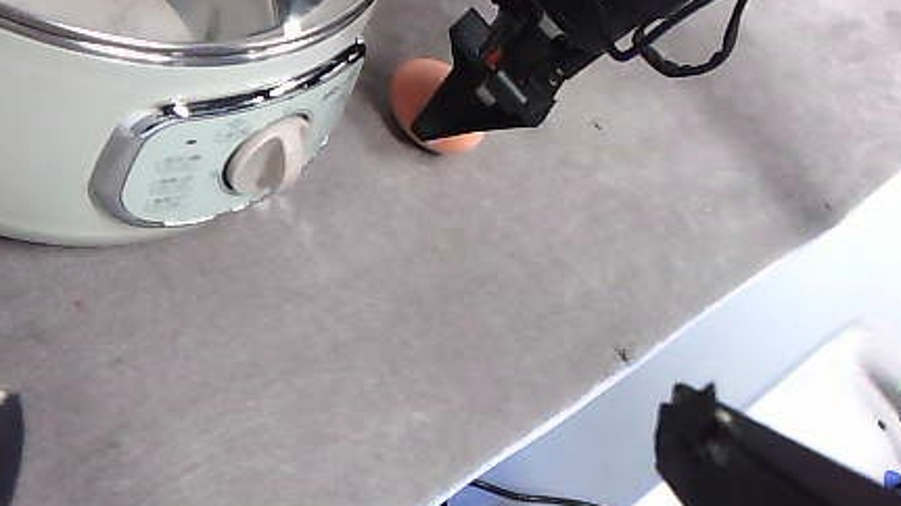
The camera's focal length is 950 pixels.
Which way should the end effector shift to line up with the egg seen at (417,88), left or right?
right
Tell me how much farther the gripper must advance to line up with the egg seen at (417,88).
16 inches
